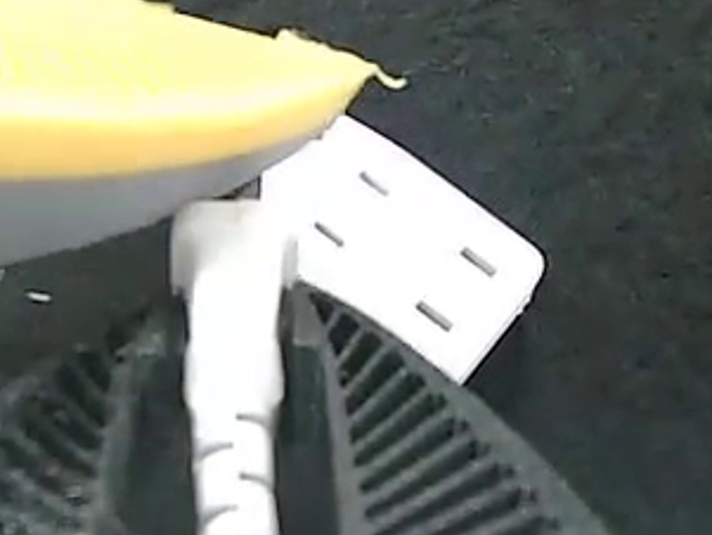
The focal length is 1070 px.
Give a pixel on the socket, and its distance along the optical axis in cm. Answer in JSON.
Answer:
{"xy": [410, 245], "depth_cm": 17.3}

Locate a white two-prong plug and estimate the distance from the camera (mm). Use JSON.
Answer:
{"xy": [228, 382], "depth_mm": 118}

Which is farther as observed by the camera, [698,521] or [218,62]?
[698,521]

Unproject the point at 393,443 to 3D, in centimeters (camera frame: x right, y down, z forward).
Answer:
(0.4, 1.6, 10.3)

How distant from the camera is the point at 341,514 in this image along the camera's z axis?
3.72 inches

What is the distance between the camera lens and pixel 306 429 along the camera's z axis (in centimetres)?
11.9

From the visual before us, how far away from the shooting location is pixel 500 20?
0.214 m

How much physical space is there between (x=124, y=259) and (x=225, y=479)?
8.9cm

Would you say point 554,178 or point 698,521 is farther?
point 554,178

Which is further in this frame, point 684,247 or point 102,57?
point 684,247

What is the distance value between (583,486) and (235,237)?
81mm

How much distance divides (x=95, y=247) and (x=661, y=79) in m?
0.112

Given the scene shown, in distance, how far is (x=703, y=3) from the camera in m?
0.216

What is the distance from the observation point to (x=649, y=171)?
0.659 feet

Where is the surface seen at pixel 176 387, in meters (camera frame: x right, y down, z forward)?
(-0.020, 0.013, 0.118)

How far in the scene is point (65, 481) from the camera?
95 millimetres

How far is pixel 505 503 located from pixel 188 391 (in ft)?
0.126

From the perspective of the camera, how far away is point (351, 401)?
0.362ft

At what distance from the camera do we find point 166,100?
0.099 metres
